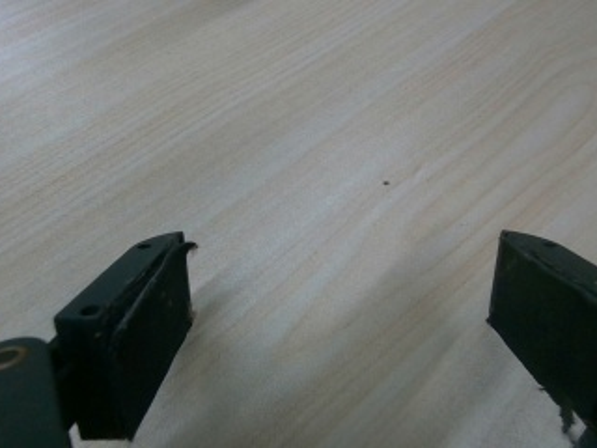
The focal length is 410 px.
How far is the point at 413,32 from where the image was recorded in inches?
6.44

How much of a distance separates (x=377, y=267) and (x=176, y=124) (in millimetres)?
83

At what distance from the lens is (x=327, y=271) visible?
0.122 m

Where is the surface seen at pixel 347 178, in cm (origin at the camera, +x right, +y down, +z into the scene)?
(1.7, -1.5, 13.5)

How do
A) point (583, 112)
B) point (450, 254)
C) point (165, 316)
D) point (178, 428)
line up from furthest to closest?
point (583, 112)
point (450, 254)
point (178, 428)
point (165, 316)

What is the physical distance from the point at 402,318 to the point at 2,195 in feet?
0.414

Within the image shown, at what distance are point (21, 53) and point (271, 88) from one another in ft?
0.295

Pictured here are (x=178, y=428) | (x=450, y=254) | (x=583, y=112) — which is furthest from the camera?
(x=583, y=112)

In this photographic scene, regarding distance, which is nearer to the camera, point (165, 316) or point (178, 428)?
point (165, 316)

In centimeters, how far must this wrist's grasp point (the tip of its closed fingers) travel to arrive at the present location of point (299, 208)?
2.5

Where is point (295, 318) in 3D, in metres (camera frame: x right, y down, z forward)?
(-0.001, 0.027, 0.117)

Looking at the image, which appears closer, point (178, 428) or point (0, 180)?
point (178, 428)

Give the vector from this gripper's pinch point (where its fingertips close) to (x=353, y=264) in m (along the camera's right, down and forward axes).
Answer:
(0.004, 0.005, 0.011)

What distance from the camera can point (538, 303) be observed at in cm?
7.7

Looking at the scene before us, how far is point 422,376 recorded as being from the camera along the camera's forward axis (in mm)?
112

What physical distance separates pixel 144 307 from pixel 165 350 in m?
0.014

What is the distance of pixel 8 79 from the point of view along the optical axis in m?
0.142

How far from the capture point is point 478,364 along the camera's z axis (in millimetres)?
114

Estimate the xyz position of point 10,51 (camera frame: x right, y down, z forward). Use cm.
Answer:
(-10.3, -6.2, 14.7)

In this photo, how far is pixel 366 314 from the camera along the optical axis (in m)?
0.118

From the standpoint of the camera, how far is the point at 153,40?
0.153m

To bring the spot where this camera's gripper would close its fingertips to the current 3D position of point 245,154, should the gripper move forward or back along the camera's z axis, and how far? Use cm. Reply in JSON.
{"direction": "forward", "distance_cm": 2.3}

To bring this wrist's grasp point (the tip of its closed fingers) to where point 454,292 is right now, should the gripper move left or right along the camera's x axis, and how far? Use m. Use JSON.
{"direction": "right", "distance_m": 0.035}

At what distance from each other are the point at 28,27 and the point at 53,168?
0.063 metres

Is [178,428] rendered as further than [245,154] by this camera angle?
No

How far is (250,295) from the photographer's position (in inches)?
4.66

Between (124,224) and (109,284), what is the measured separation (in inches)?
2.28
